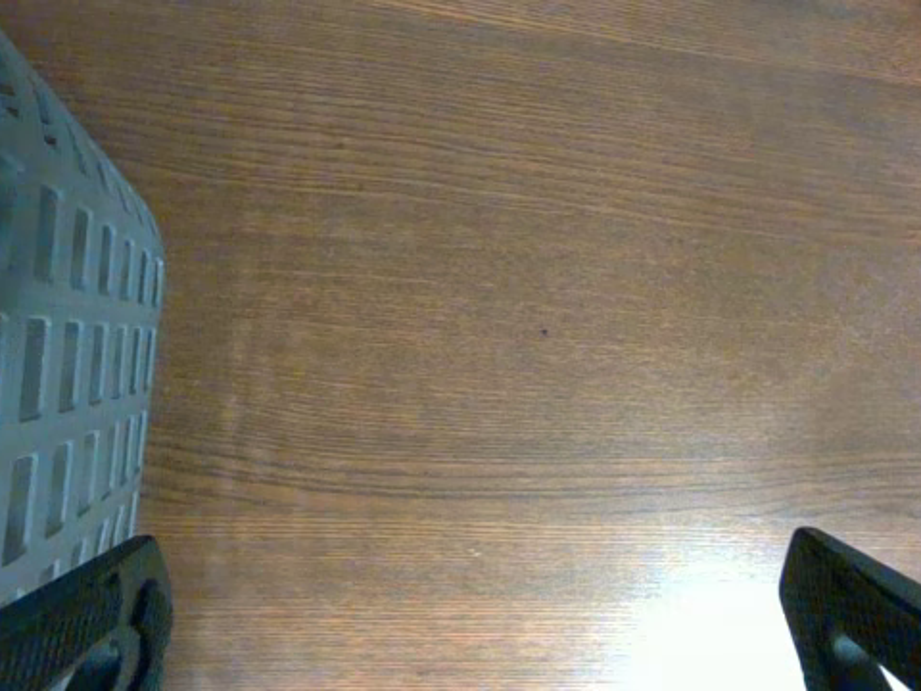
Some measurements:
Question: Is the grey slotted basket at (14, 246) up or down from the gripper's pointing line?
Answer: up

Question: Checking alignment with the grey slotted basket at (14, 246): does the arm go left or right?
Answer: left

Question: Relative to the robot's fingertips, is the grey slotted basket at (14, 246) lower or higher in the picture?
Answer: higher

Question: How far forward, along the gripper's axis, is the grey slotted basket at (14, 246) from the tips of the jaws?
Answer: 72 millimetres

